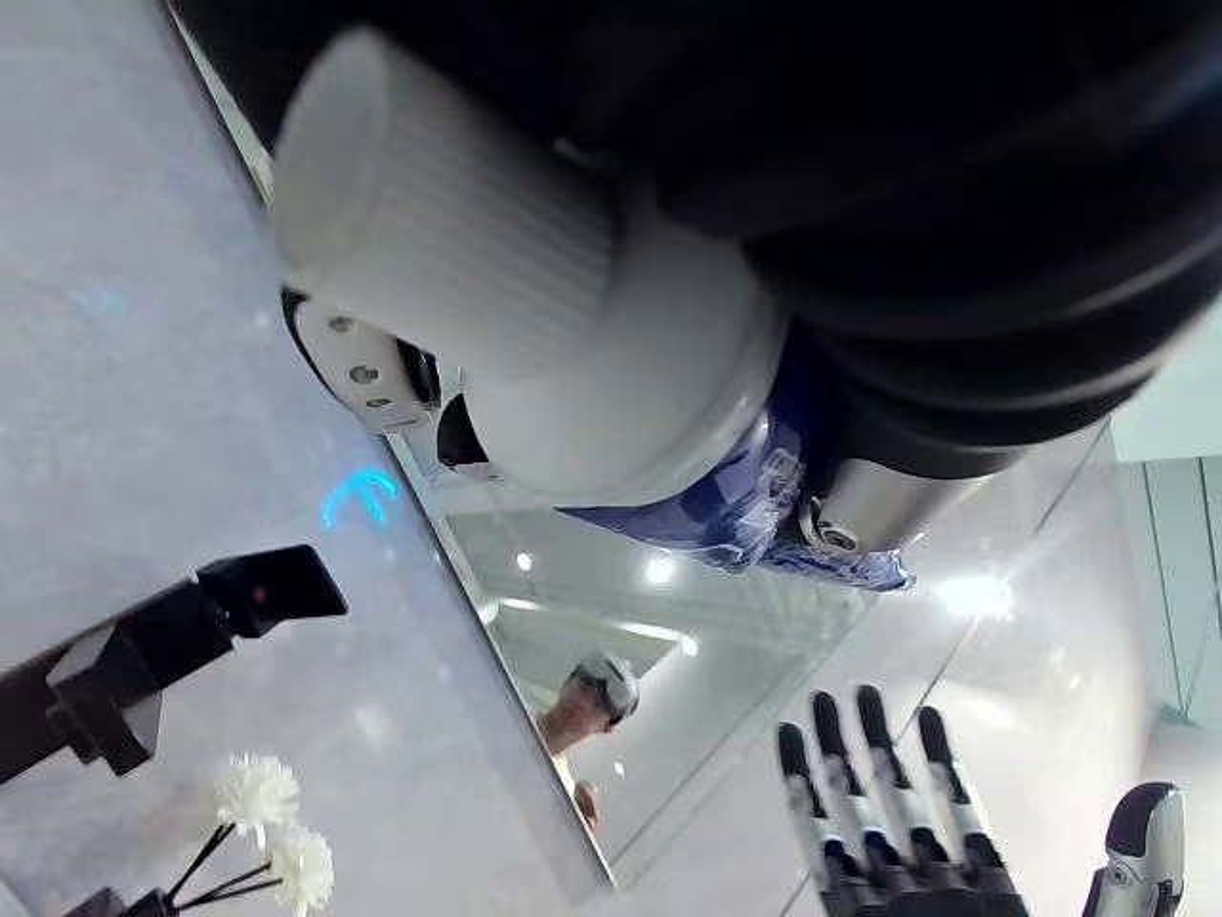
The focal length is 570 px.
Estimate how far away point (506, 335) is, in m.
0.066
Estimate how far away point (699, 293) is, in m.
0.068
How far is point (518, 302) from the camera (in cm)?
6.2
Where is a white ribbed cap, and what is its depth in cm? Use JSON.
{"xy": [422, 214], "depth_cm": 5.3}
